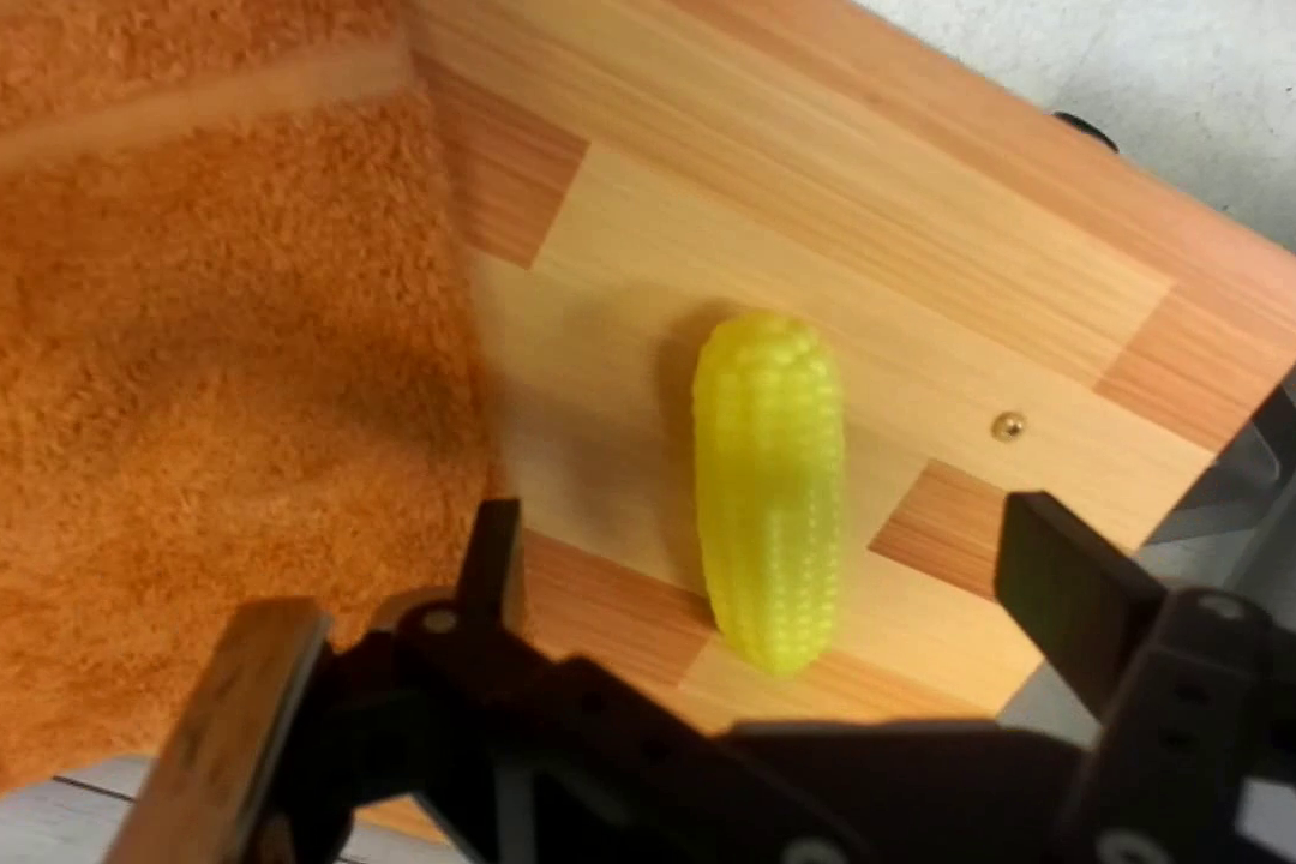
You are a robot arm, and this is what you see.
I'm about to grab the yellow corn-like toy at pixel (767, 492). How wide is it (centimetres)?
3.5 cm.
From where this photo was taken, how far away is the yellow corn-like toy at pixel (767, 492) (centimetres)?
19.9 cm.
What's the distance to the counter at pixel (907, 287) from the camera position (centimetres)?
20.8 cm.
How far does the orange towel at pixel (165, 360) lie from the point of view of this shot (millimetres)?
181 mm.
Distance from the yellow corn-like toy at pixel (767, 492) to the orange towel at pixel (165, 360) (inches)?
5.2 in.
